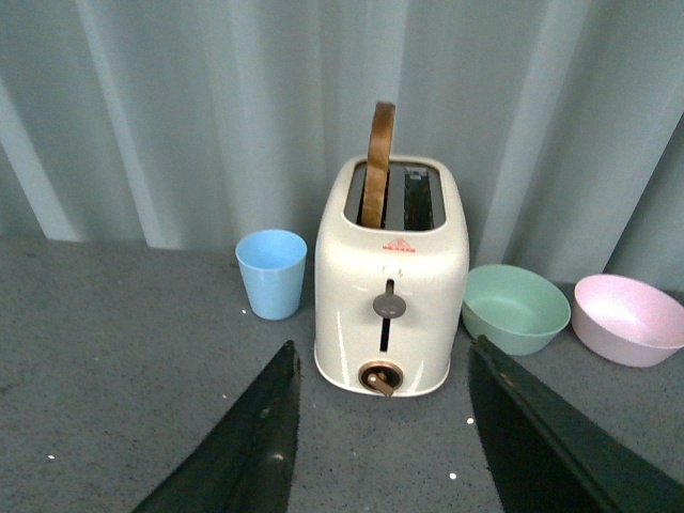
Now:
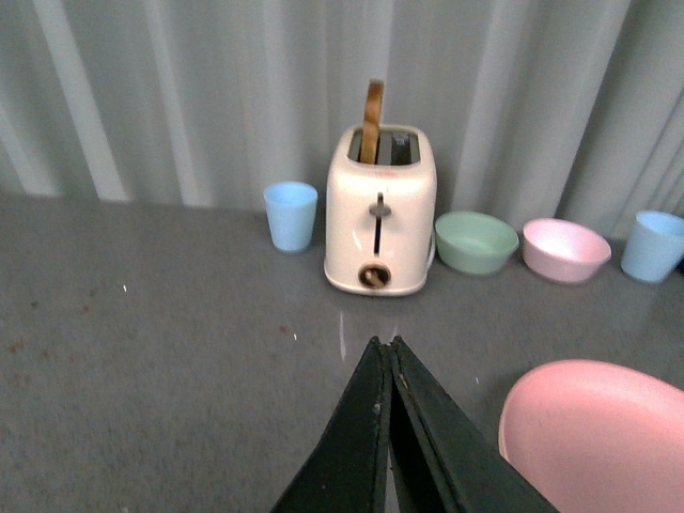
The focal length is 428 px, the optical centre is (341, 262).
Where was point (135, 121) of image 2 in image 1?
[80, 146]
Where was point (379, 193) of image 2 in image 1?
[389, 279]
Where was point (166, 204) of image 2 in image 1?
[125, 245]
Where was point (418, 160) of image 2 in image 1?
[442, 221]
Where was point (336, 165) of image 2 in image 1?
[329, 227]
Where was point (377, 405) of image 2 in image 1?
on the gripper
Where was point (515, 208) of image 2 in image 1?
[560, 255]
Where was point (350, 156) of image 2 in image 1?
[347, 213]
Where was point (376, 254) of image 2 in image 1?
[383, 352]
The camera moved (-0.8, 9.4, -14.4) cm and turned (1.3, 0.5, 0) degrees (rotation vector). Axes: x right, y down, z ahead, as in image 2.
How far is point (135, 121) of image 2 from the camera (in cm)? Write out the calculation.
Match in image 1: (80, 146)
Lens distortion: small
With the camera's turn undone = (80, 146) rotated by (-1.3, -0.5, 0) degrees = (76, 156)
Parallax in x = 76 − 135 = -59 px
Pixels from centre = 76 − 341 = -265 px
Depth = (focal length × move right − pixels from centre × move ahead) / parallax = (428 × (-0.8) − (-265) × (-14.4)) / (-59) = (-342.4 − 3816) / (-59) = -4158.4 / (-59) = 70.5 cm
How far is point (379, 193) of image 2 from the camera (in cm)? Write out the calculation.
Match in image 1: (389, 279)
Lens distortion: small
With the camera's turn undone = (389, 279) rotated by (-1.3, -0.5, 0) degrees = (385, 289)
Parallax in y = 289 − 193 = 96 px
Pixels from centre = 289 − 262 = 27 px
Depth = (focal length × move down − pixels from centre × move ahead) / parallax = (428 × 9.4 − 27 × (-14.4)) / 96 = (4023.2 − (-388.8)) / 96 = 4412 / 96 = 46.0 cm
